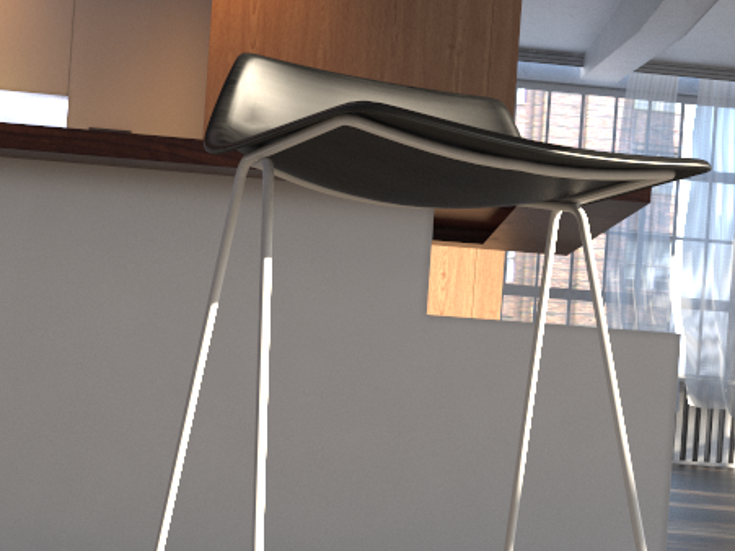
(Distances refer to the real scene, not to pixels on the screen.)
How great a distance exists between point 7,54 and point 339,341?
317cm

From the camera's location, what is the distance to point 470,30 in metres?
5.18

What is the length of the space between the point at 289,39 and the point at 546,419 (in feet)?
8.33

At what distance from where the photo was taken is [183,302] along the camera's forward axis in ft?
9.80

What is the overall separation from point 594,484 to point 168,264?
0.98m

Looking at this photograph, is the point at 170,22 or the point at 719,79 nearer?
the point at 170,22

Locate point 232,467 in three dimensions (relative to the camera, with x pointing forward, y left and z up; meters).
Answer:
(2.96, 0.27, -0.39)

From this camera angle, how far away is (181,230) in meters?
3.00

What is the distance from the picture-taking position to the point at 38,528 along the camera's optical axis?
9.67 feet

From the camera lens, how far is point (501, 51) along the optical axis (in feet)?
17.0

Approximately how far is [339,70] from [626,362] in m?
2.43

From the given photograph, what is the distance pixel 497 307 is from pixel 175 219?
7.47ft

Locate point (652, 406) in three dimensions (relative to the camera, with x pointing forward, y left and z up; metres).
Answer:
(2.98, -0.60, -0.27)

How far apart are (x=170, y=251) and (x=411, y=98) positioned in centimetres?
148

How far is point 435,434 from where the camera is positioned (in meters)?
2.97

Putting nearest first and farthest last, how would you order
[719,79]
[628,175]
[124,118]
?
[628,175] < [124,118] < [719,79]

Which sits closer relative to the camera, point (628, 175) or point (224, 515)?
point (628, 175)

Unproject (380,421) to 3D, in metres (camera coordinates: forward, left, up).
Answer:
(2.97, -0.03, -0.30)

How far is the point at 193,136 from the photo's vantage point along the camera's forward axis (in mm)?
5699

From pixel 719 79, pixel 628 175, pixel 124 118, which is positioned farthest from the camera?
pixel 719 79

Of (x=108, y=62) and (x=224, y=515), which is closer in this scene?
(x=224, y=515)

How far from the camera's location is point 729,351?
13.8m

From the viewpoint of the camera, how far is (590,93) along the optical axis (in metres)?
14.6
